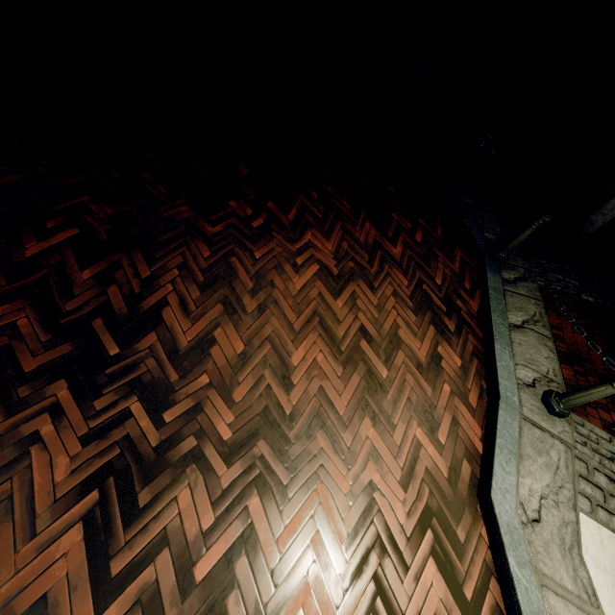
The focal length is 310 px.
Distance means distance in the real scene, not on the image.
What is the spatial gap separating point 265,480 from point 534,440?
2712mm

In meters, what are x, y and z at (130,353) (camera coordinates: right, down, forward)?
(-1.47, 0.38, 2.55)

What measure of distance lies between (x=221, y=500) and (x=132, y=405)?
98 cm

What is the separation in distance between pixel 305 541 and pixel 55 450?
1839 millimetres

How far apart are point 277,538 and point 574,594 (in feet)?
7.89

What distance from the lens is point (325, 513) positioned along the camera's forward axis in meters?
2.35

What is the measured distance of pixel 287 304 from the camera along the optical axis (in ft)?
10.8

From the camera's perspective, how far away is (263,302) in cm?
322

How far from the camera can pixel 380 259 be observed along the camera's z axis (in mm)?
4141

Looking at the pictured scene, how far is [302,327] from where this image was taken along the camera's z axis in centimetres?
320

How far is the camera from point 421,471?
275cm

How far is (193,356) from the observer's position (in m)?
2.70

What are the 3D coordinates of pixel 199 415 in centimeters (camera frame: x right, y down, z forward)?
(-86, 86, 246)

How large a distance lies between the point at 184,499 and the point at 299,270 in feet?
7.94

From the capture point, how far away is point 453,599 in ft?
7.53

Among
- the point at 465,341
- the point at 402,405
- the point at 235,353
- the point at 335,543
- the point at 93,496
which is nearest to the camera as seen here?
the point at 93,496

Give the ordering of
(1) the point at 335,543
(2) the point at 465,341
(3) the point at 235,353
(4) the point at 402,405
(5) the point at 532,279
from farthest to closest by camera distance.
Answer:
(5) the point at 532,279
(2) the point at 465,341
(4) the point at 402,405
(3) the point at 235,353
(1) the point at 335,543

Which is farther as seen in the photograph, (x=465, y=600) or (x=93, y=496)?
(x=465, y=600)

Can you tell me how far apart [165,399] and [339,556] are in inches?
68.9

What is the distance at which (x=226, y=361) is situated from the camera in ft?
9.04

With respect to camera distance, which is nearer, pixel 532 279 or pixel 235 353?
pixel 235 353

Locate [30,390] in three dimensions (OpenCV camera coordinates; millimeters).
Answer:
(-1995, 598, 2213)

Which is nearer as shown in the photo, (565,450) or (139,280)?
(139,280)
